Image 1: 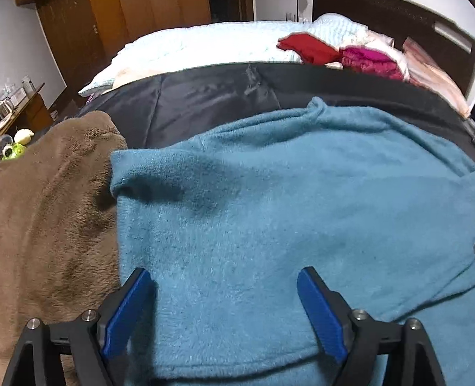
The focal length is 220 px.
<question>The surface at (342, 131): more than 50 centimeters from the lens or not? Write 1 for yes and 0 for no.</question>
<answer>0</answer>
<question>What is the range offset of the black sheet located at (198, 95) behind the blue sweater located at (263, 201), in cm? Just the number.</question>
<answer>13.8</answer>
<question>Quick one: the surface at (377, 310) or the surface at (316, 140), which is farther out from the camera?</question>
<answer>surface at (316, 140)</answer>
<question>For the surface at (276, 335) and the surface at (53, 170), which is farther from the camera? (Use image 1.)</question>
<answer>surface at (53, 170)</answer>
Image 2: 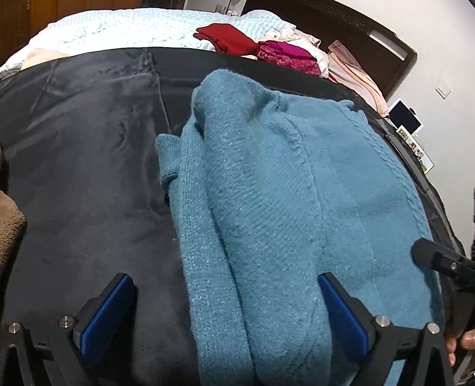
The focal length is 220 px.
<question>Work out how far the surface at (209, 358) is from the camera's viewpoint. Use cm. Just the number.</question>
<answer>6.8</answer>
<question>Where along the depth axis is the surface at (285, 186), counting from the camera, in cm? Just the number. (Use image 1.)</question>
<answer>14.9</answer>
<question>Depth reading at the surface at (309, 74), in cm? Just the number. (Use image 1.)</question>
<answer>31.8</answer>
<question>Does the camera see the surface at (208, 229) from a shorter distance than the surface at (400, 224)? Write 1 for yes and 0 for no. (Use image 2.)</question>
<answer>1</answer>
